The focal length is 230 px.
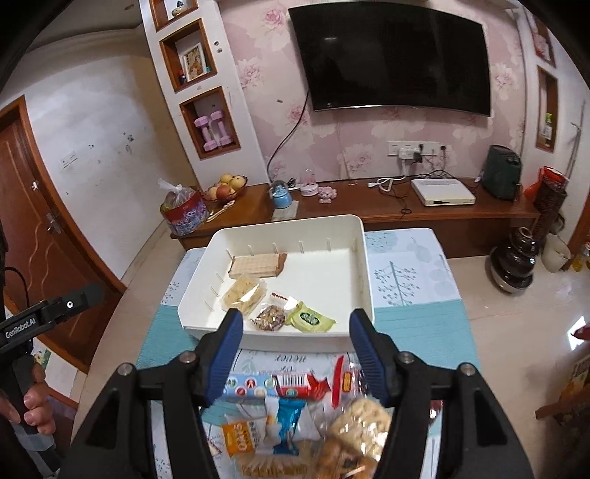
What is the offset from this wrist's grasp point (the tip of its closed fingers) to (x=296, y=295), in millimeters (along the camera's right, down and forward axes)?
(1, 43, 297)

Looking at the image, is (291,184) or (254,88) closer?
(254,88)

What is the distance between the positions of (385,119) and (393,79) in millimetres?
253

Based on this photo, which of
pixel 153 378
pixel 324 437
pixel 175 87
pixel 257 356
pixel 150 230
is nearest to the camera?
pixel 153 378

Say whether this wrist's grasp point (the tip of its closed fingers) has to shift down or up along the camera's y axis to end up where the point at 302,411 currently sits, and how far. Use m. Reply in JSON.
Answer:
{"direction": "down", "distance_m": 0.164}

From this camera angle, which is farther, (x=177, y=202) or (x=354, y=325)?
(x=177, y=202)

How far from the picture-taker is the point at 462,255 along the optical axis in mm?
1115

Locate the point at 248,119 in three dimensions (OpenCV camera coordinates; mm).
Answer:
(-250, -713, 1032)

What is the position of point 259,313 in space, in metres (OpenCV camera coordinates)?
(-0.063, 0.105, 0.385)

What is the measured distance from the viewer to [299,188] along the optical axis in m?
1.326

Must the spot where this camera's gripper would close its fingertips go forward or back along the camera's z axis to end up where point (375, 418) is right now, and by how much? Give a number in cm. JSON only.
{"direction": "forward", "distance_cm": 6.2}

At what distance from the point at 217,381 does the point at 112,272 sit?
2150mm

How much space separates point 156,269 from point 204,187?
92.5cm

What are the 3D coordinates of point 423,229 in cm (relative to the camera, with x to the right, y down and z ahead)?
(30.4, -5.8, 47.5)

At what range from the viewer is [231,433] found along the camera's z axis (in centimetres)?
21.8

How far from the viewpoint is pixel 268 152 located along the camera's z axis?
1259 mm

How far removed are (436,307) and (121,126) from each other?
2.632 meters

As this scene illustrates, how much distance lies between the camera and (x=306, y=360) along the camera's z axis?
0.329 m

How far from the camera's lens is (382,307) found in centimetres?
36.6

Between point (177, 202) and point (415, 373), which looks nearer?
point (415, 373)

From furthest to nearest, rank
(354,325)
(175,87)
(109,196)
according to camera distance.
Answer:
(109,196), (175,87), (354,325)

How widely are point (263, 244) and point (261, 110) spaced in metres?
0.973

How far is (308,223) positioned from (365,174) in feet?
3.337

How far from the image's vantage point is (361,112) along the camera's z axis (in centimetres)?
101.4

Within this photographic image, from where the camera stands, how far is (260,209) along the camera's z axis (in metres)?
1.105

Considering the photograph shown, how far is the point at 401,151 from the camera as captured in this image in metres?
1.108

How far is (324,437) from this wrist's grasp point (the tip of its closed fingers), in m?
0.206
